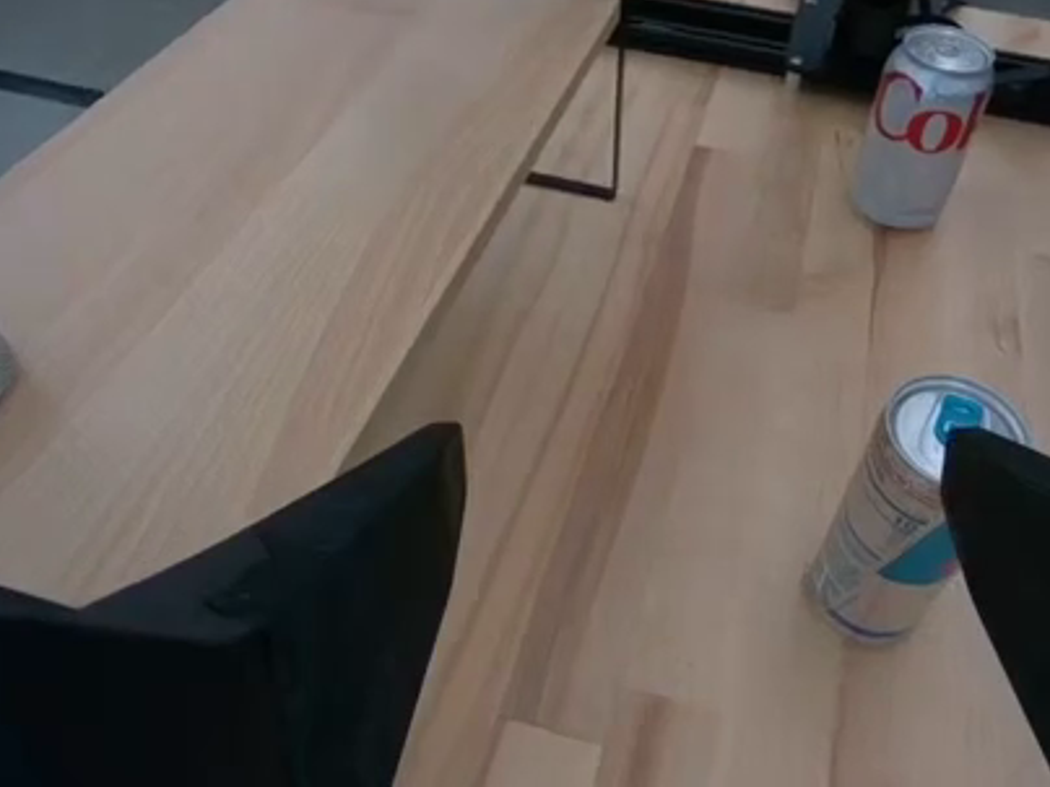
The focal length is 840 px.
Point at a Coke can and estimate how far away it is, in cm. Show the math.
Location: (936, 74)
Edges: (879, 224), (957, 29)
Size in the image = sqrt((957 - 879)^2 + (224 - 29)^2) = 210 px
True size: about 13.0 cm
Distance from the camera = focal length * true size / size in the image = 840 * 13.0 / 210 = 52.0 cm
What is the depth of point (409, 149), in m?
0.367
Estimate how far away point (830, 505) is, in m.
0.430
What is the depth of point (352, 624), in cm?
7.3
